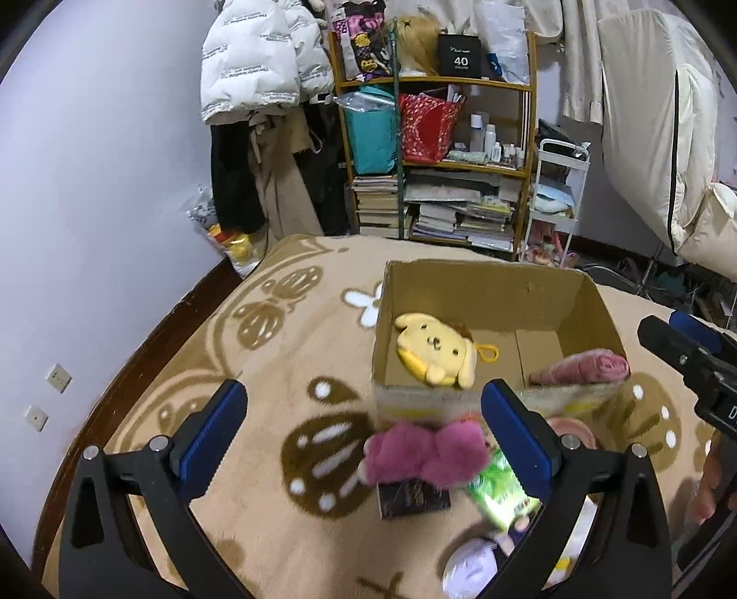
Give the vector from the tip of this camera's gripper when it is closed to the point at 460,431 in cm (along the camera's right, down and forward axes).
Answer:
(8.2, 7.6, 8.3)

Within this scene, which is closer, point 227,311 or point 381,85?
point 227,311

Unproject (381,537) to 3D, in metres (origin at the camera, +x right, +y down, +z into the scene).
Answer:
(0.016, 0.220, 0.196)

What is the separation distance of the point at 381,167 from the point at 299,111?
39.0cm

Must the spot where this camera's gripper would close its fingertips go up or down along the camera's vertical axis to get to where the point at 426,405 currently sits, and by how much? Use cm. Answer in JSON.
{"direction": "down", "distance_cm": 4.8}

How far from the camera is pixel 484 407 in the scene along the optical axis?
0.102 m

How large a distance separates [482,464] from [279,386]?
24.0 centimetres

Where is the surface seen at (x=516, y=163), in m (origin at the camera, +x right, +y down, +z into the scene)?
(0.561, -0.507, 0.851)

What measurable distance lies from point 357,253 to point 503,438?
1.536 ft

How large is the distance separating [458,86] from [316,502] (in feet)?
3.714

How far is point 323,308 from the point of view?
1.356 feet

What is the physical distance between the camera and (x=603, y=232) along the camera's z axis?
3.306ft

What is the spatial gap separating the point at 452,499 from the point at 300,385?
21.2cm

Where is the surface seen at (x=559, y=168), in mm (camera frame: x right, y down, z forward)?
(815, -549, 881)

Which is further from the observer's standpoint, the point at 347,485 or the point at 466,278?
the point at 466,278

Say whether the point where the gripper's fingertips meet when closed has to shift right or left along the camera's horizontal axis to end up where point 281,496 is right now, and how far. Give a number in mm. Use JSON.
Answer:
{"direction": "left", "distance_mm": 83}

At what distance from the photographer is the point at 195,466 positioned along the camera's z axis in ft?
0.197

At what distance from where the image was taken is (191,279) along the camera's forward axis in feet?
3.553

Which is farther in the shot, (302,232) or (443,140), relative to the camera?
(302,232)

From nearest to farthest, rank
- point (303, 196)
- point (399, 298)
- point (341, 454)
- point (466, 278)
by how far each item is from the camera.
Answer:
point (341, 454), point (466, 278), point (399, 298), point (303, 196)

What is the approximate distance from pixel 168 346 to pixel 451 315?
1.161 meters

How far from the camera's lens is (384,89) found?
30.65 inches

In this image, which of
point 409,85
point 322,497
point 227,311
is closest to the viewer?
point 322,497

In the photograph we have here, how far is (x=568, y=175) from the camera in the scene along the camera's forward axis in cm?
88.2

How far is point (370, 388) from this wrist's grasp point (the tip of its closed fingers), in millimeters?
190

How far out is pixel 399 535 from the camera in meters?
0.196

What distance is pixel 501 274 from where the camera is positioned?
28.3cm
